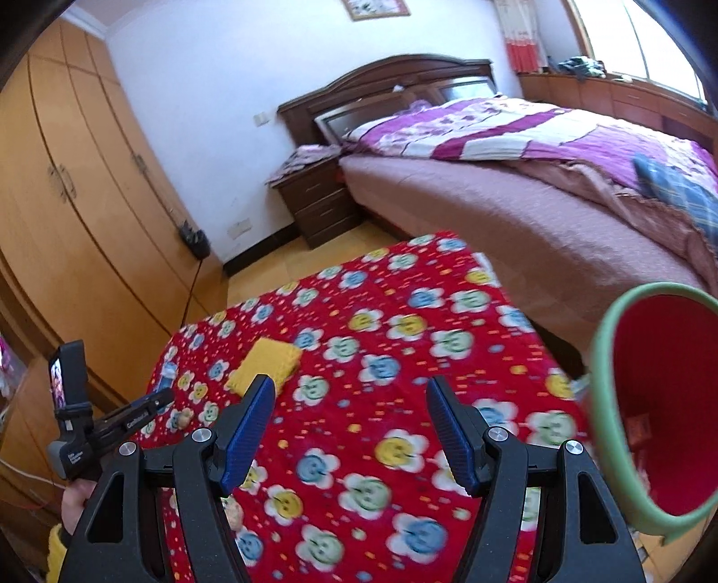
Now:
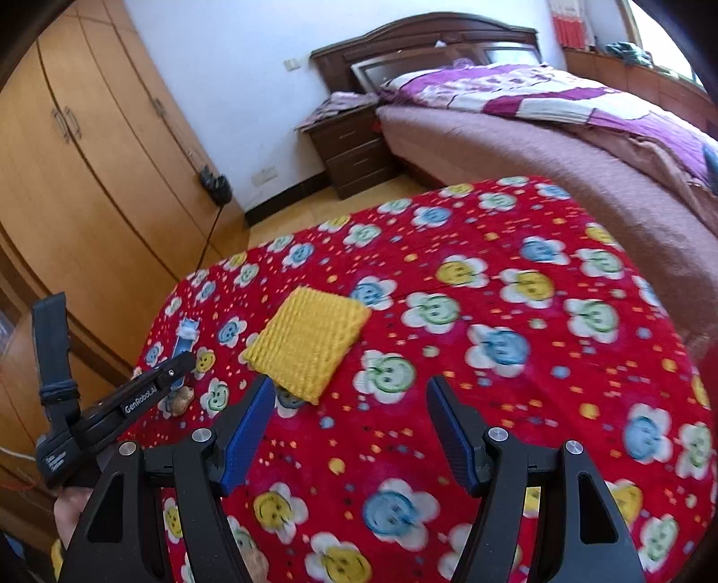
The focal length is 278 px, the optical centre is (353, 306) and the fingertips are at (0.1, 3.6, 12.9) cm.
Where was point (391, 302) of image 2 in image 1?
[318, 345]
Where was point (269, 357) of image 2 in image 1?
[243, 383]
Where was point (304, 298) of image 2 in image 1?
[265, 344]
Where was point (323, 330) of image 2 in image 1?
[276, 364]
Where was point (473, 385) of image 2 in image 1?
[361, 391]
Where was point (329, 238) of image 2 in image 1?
[283, 300]
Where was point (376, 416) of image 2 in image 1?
[305, 414]
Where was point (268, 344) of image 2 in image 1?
[242, 375]
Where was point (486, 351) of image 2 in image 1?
[371, 371]
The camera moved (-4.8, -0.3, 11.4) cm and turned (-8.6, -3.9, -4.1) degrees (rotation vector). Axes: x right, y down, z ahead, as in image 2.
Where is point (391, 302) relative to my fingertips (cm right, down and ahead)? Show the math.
Same point in image 1: (318, 345)
Lens distortion: small
Corrected for the turn = (318, 345) rotated by (8.6, 3.9, 4.1) degrees = (336, 301)
Shift in x = 336 - 391 = -55 px
Pixels from centre = 336 - 353 = -17 px
Depth = (focal length * move right - pixels from centre * move ahead) / shift = (278 * (-4.8) - (-17) * 11.4) / (-55) = (-1334.4 - (-193.8)) / (-55) = -1140.6 / (-55) = 20.7 cm
Right of the camera = (x - centre x) * depth / focal length = (391 - 353) * 20.7 / 278 = 2.8 cm
Down from the camera = (y - centre y) * depth / focal length = (302 - 306) * 20.7 / 278 = -0.3 cm
From the fingertips = (right, down, depth) - fingertips = (2.8, -0.3, 20.7) - (0.1, 3.6, 12.9) = (2.7, -3.9, 7.8) cm
If I closed now, would that point be between the fingertips? no
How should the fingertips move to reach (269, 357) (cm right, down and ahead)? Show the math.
Same point in image 1: (243, 383)
Lens distortion: too large to triangulate
Estimated depth: about 19.1 cm
Right of the camera: about -6.0 cm
Down from the camera: about 3.7 cm
From the fingertips = (right, down, depth) - fingertips = (-6.0, 3.7, 19.1) - (0.1, 3.6, 12.9) = (-6.1, 0.1, 6.2) cm
If I closed now, would that point be between the fingertips? no
